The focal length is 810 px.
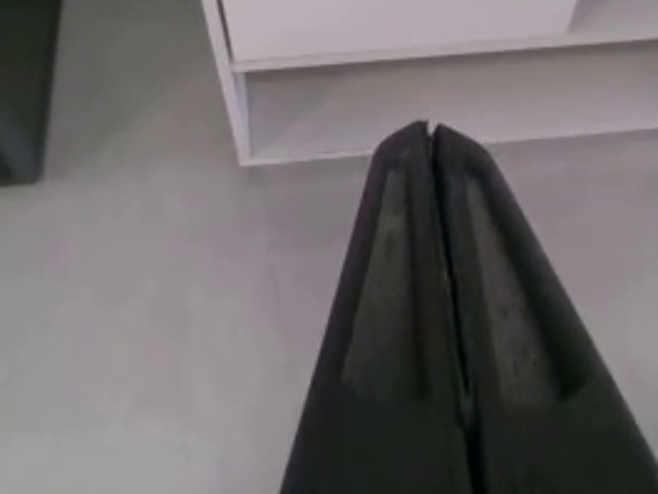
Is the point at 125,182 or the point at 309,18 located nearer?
the point at 309,18

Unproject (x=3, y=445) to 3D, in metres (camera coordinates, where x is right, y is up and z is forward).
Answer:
(-0.266, -0.163, 0.690)

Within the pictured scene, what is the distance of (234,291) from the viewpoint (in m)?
0.745

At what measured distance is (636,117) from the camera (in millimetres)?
782

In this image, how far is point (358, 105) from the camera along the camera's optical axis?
31.23 inches

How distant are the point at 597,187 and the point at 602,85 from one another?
10.5 centimetres

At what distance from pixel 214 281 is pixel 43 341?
15.6cm

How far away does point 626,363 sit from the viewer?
2.310 feet

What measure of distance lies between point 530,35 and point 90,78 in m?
0.454

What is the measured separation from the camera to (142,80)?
2.763 ft

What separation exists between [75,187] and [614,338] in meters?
0.521

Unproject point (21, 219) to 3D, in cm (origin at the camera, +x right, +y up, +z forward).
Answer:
(-28.9, 2.6, 77.7)

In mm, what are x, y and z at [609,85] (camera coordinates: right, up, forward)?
(282, 161, 792)

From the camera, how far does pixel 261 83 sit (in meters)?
0.809

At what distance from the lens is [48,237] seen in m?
0.770

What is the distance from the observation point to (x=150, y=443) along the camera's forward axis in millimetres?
688

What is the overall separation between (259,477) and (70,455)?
15.6 cm

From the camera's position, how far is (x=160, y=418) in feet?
2.289

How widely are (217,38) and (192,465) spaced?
344mm

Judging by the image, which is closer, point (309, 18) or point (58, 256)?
point (309, 18)
